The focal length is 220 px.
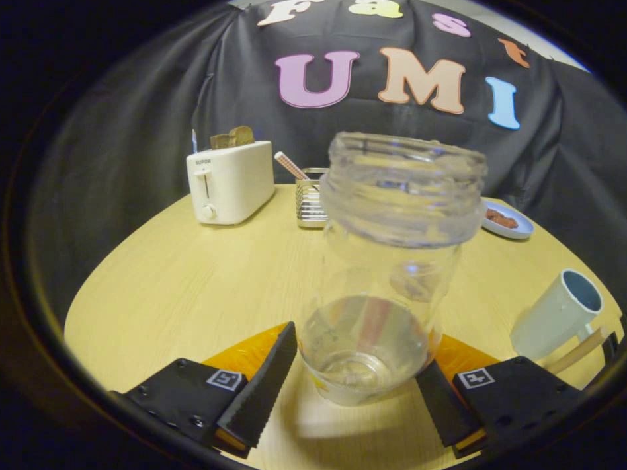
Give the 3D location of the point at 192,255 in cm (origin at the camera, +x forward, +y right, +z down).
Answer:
(32.8, -21.0, 3.6)

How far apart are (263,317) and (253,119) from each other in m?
0.766

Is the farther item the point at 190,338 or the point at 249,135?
the point at 249,135

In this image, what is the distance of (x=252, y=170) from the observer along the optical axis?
0.402 m

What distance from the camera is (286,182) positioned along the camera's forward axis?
794mm

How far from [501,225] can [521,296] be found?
9.40 inches

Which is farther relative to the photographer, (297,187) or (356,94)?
(356,94)

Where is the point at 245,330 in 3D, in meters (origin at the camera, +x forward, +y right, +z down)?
(0.200, -0.076, 0.112)

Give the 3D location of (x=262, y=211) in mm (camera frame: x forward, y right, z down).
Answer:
(471, -114, -59)

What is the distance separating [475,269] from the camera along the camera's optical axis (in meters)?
0.271

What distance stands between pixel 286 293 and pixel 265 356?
155mm

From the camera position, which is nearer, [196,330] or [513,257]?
[196,330]

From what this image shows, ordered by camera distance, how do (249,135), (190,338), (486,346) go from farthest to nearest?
(249,135) → (190,338) → (486,346)

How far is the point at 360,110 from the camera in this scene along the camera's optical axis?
62.5cm

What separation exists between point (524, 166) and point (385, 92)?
0.726m

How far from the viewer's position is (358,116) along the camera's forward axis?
639 mm

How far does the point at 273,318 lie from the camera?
0.708 feet

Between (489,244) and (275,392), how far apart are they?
46.5cm

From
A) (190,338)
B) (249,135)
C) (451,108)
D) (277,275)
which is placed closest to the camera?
(190,338)

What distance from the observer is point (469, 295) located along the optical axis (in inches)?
8.67

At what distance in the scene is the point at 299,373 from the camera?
15.2cm

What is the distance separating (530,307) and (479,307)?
9.5 cm

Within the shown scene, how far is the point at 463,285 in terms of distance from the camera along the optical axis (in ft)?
0.787
